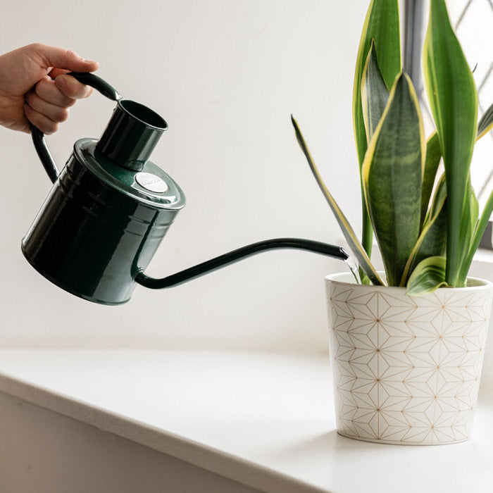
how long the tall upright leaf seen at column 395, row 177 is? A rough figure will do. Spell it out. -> Twenty-one centimetres.
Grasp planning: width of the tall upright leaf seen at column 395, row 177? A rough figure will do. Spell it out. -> Six centimetres.
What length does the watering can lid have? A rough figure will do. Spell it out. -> Twelve centimetres.
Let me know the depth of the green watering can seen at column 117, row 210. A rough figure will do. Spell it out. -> Ninety-seven centimetres.
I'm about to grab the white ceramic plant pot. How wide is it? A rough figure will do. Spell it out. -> Sixteen centimetres.
